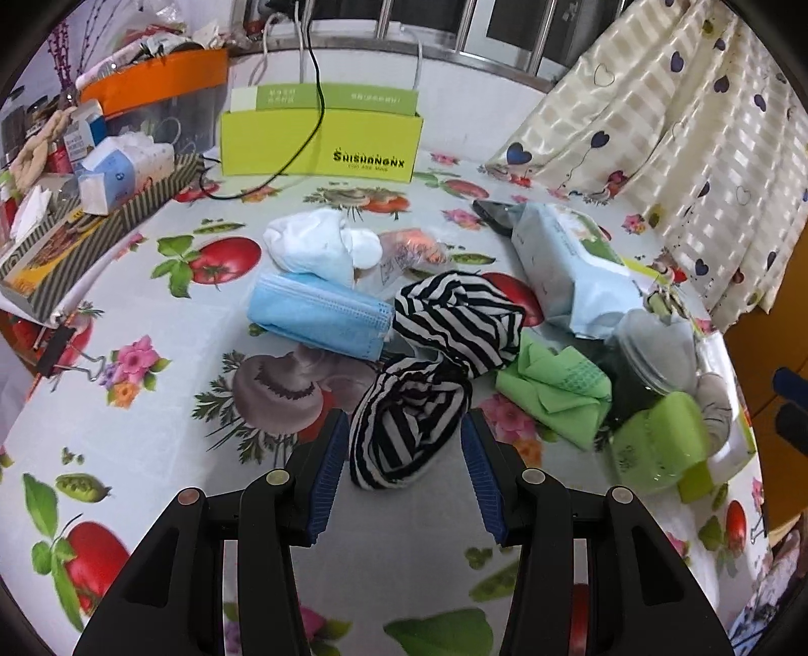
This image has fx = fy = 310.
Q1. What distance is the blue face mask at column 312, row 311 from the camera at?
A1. 17.0 centimetres

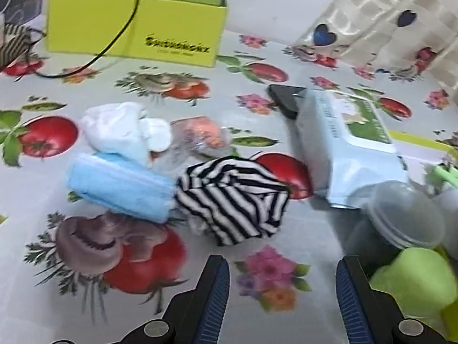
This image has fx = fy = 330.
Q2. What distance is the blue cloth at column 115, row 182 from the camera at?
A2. 22.5 centimetres

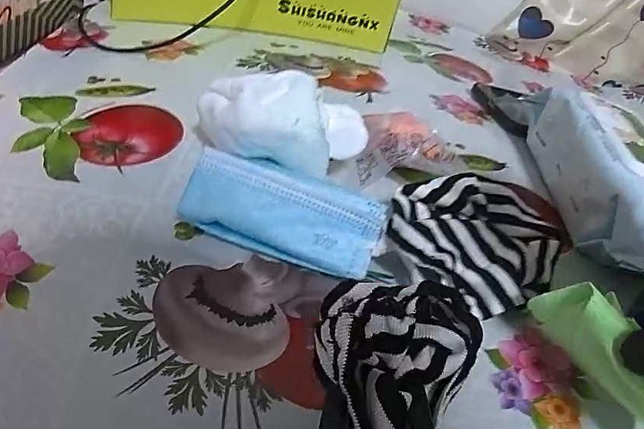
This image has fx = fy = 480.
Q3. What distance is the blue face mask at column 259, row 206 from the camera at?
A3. 18.8 centimetres

